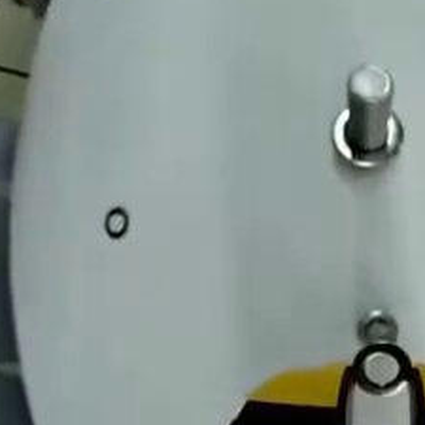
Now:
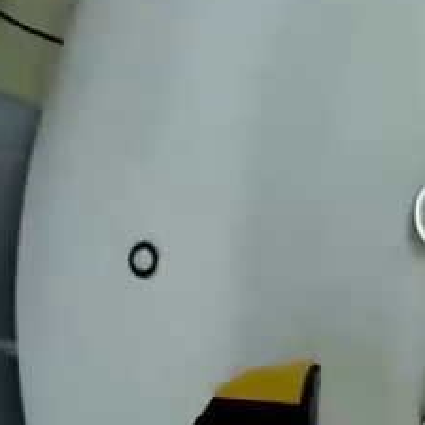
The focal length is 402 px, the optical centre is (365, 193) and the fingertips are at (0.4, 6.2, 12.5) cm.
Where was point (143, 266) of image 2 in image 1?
[116, 228]
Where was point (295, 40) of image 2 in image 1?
[228, 22]
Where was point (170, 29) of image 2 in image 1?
[123, 30]
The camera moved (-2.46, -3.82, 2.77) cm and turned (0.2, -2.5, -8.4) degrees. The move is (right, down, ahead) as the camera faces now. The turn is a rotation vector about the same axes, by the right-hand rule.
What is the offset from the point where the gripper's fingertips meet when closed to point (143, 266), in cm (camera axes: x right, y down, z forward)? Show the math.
Same point in image 1: (116, 228)
Lens distortion: too large to triangulate
Estimated depth ≈ 18.4 cm
Right of the camera ≈ -11.6 cm
Down from the camera ≈ 3.8 cm
Offset = (right, down, depth) − fingertips = (-11.6, 3.8, 18.4) − (0.4, 6.2, 12.5) = (-12.0, -2.4, 5.9) cm
Would closing now pinch that exact spot? no
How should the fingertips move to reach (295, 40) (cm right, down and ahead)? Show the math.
Same point in image 1: (228, 22)
Lens distortion: too large to triangulate
Estimated depth ≈ 22.1 cm
Right of the camera ≈ -4.1 cm
Down from the camera ≈ -9.0 cm
Offset = (right, down, depth) − fingertips = (-4.1, -9.0, 22.1) − (0.4, 6.2, 12.5) = (-4.5, -15.2, 9.6) cm
Would closing now pinch that exact spot? no
